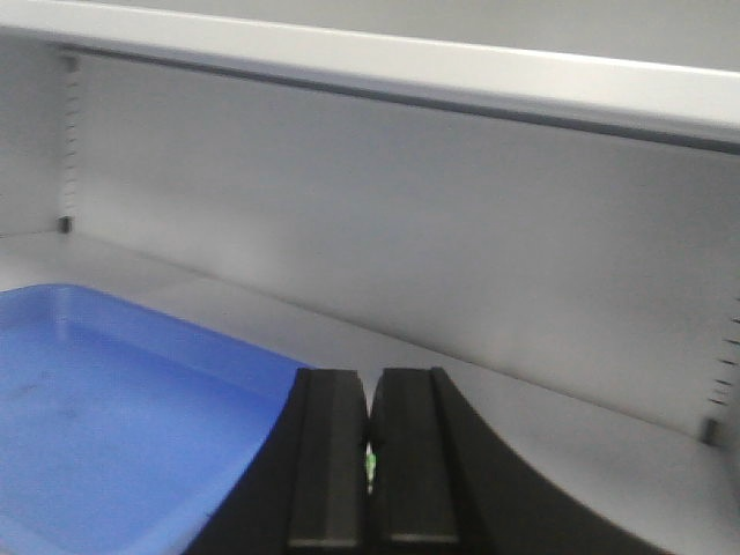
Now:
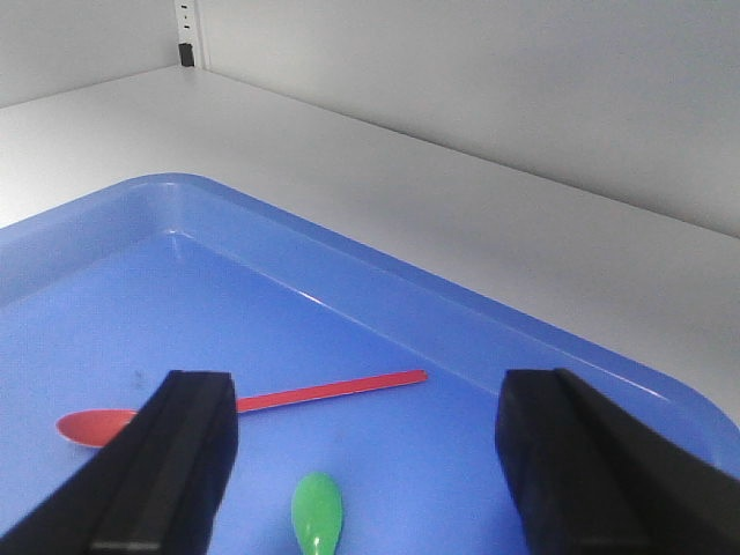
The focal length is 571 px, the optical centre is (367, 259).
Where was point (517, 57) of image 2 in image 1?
[287, 236]
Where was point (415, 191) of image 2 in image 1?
[223, 308]
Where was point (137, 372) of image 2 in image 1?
[41, 374]
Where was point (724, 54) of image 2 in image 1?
[381, 239]
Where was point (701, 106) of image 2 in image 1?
[375, 264]
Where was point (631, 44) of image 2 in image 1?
[341, 232]
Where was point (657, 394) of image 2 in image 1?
hidden
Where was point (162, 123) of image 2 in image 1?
[50, 266]
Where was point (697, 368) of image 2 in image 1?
hidden
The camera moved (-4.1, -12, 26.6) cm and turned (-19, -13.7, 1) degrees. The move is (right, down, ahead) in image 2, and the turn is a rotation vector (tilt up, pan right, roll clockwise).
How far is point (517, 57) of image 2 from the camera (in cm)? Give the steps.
In image 1: (287, 236)
Lens distortion: small
Without the rotation = (287, 236) rotated by (19, 13.7, -1) degrees = (423, 36)
Shift in x = 423 - 517 = -94 px
Pixels from centre = 423 - 367 = 56 px
Depth = (focal length * move right - pixels from centre * move ahead) / shift = (571 * (-4.1) - 56 * 26.6) / (-94) = (-2341.1 - 1489.6) / (-94) = -3830.7 / (-94) = 40.8 cm
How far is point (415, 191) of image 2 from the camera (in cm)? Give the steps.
In image 1: (223, 308)
Lens distortion: small
Without the rotation = (223, 308) rotated by (19, 13.7, -1) degrees = (361, 117)
Shift in y = 117 - 191 = -74 px
Pixels from centre = 117 - 259 = -142 px
Depth = (focal length * move down - pixels from centre * move ahead) / shift = (571 * (-12) - (-142) * 26.6) / (-74) = (-6852 - (-3777.2)) / (-74) = -3074.8 / (-74) = 41.6 cm
